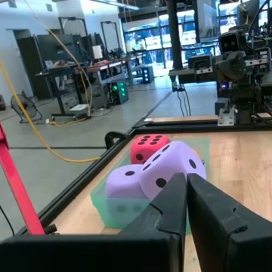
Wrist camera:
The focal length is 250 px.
the red die at 149,145 range from camera (m): 0.53
3D dist the lavender dice at 172,160 to the red die at 149,145 (m): 0.19
the spot at pixel 165,149 depth value (m): 0.38
distance from camera to the lavender dice at 172,160 (m): 0.35
camera depth of the spot at pixel 90,46 (m): 4.92
camera range to the spot at pixel 172,164 (m): 0.35
the spot at pixel 20,47 observed depth (m): 5.34
